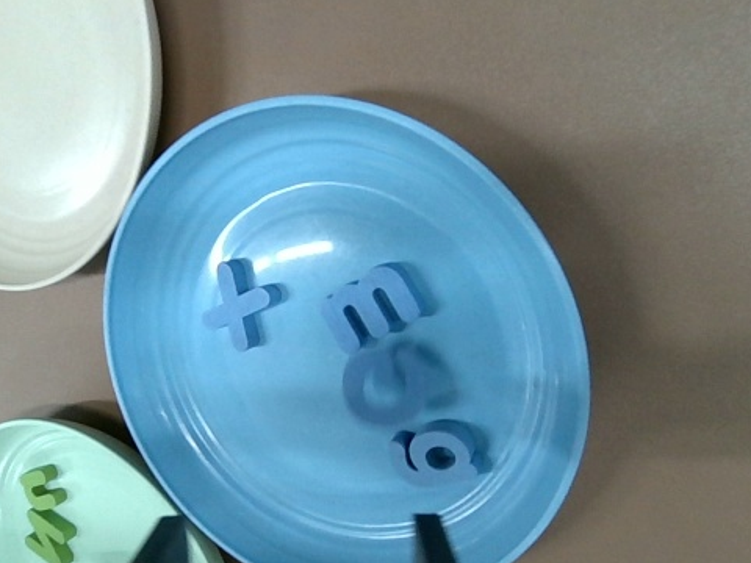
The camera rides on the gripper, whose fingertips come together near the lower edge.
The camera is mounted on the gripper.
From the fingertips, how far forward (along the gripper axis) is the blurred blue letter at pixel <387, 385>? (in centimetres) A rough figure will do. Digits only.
7
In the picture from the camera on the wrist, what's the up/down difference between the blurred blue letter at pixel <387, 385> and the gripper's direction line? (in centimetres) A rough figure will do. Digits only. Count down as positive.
-3
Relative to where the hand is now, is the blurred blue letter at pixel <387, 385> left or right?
right
